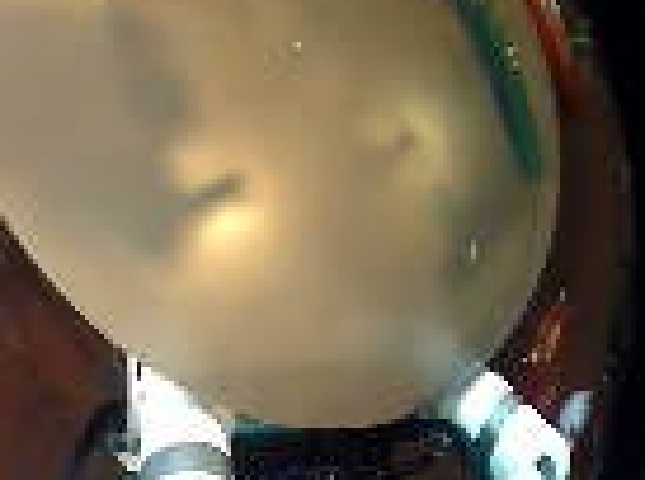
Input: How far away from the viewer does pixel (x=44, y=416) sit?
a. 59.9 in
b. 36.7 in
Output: b.
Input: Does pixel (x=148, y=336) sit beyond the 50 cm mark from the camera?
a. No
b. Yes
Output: a.
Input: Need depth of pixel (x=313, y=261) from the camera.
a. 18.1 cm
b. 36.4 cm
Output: b.
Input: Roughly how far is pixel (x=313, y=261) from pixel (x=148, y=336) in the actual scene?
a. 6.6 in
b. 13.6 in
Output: a.
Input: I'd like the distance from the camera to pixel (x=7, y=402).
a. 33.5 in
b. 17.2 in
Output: a.
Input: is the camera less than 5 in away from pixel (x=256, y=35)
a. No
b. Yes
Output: a.
